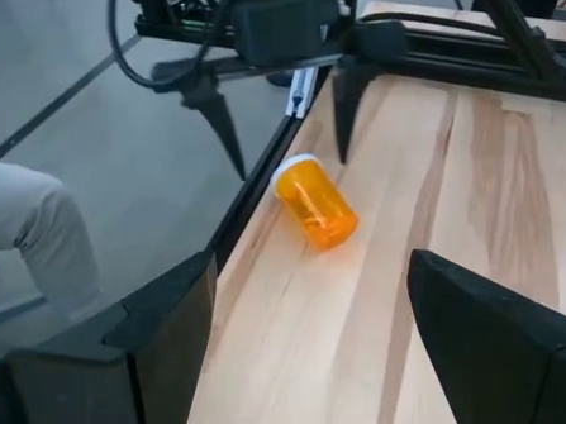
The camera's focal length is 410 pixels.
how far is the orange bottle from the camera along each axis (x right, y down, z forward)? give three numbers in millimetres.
(25, -5, 307)
